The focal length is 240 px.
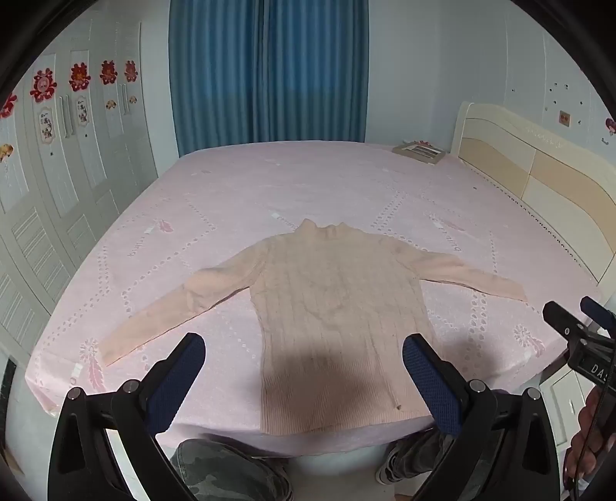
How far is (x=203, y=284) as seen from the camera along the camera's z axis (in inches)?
19.51

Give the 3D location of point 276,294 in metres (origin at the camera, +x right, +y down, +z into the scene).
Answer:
(-0.057, 0.056, 0.470)

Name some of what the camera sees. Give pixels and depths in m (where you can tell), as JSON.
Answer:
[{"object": "small pale pink cable-knit sweater", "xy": [331, 308]}, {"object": "cream headboard", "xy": [539, 185]}, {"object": "bed", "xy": [308, 185], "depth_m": 0.911}]

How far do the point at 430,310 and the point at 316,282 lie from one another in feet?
0.824

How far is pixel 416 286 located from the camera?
0.494 m

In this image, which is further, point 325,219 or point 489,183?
point 489,183

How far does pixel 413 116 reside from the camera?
1.916 meters

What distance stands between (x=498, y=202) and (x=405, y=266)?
3.233 feet

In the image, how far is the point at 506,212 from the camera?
0.869 m

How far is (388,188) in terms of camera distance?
36.15 inches

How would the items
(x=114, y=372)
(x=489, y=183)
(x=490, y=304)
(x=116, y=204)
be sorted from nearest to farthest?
(x=114, y=372) < (x=490, y=304) < (x=489, y=183) < (x=116, y=204)

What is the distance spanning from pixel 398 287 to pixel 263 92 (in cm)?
208.5

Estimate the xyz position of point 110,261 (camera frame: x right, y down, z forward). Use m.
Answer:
(-0.614, -0.017, 0.562)

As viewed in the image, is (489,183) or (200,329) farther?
(489,183)

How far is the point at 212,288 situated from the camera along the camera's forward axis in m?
0.490

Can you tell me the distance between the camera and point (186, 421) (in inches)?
10.72

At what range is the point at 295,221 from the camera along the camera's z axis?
69.6 cm

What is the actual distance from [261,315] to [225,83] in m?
2.235
